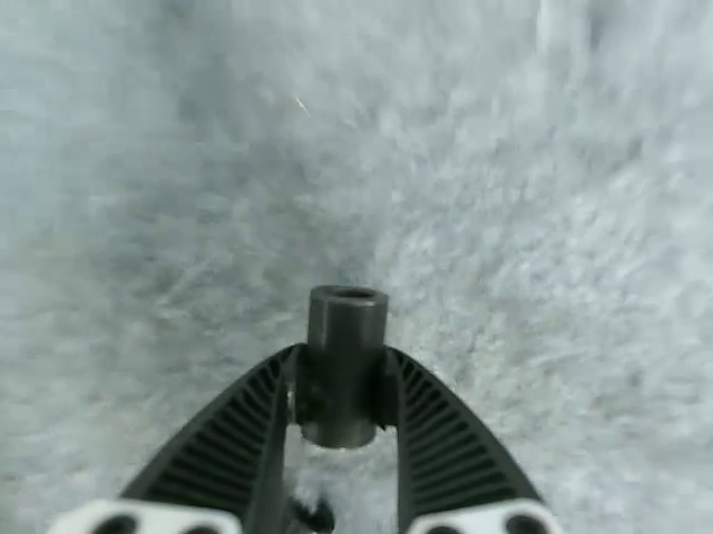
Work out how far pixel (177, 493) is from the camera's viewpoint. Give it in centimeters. 7.8
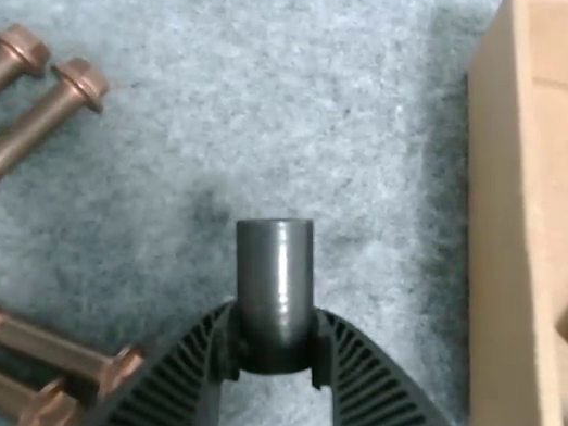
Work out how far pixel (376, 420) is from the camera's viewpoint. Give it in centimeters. 8.6
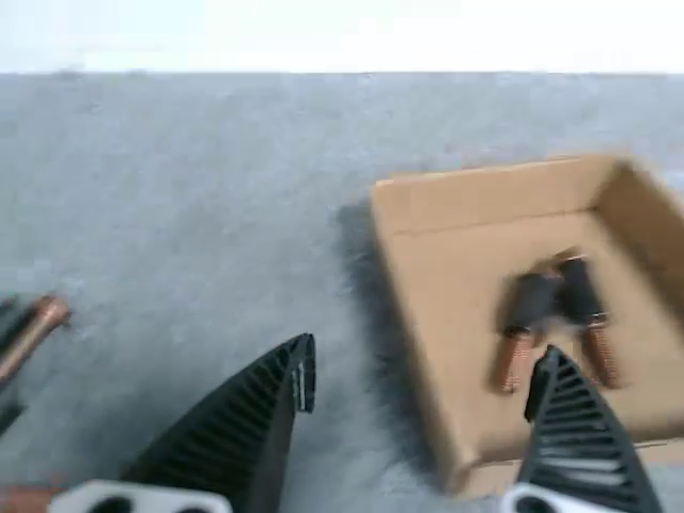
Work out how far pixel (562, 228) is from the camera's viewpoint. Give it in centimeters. 28.6
